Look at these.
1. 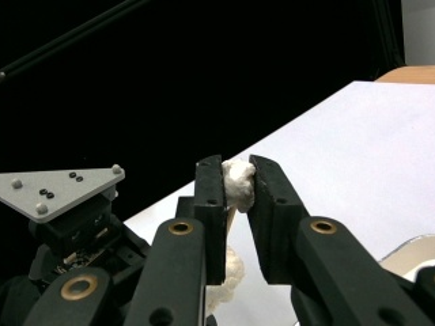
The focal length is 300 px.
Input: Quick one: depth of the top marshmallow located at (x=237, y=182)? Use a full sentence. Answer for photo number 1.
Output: The camera is separated from the top marshmallow located at (x=237, y=182) by 99 millimetres.
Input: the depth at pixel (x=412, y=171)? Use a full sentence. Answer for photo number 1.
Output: Pixel (x=412, y=171) has a depth from the camera of 293 millimetres.
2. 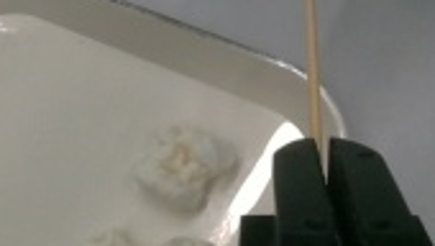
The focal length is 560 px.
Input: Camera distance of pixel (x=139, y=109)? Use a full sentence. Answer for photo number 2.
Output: Relative to the camera, pixel (x=139, y=109) sits at a depth of 177 millimetres.
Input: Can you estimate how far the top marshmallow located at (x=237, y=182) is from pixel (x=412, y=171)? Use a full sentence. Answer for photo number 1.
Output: The direct distance between pixel (x=412, y=171) and the top marshmallow located at (x=237, y=182) works out to 268 millimetres.
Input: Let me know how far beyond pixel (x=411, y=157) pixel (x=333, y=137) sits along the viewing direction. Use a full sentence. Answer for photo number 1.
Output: Along the optical axis, pixel (x=333, y=137) is offset behind pixel (x=411, y=157) by 105 millimetres.
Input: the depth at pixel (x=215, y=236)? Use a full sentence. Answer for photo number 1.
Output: Along the camera's viewing axis, pixel (x=215, y=236) is 79 millimetres out.
